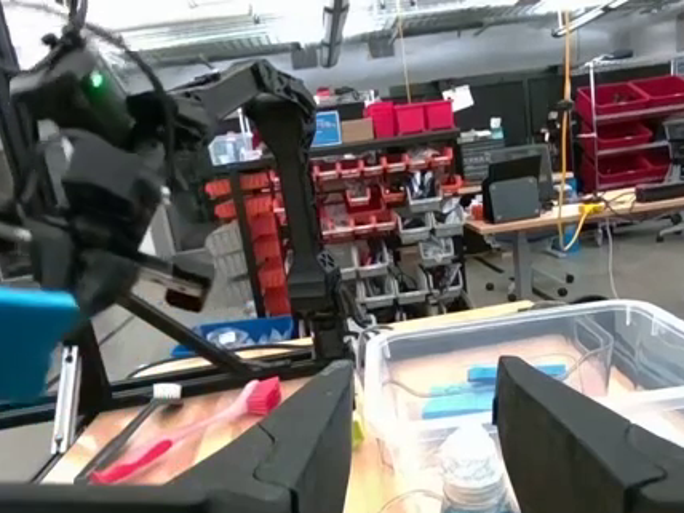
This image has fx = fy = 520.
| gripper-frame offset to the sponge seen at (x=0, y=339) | left: 24 cm, down: 9 cm, forward: 19 cm |
